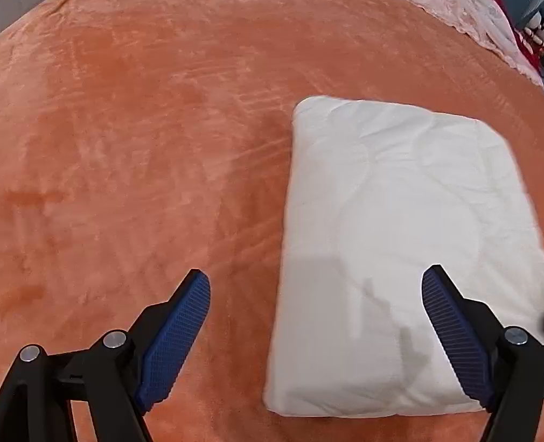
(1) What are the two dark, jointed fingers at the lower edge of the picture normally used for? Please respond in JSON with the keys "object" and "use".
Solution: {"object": "gripper fingers", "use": "grasping and holding objects"}
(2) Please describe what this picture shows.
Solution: The picture shows a smooth white item with rounded corners lying on an orange-brown surface, with two dark gripper fingers at the lower edge and some white lacy material in the upper right corner.
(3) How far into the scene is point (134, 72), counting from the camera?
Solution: About 39.2 cm.
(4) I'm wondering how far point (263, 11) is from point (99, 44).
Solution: About 35.2 cm.
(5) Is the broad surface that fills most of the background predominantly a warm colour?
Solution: Yes, it is a warm orange-brown.
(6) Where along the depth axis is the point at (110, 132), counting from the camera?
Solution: About 33.3 cm.
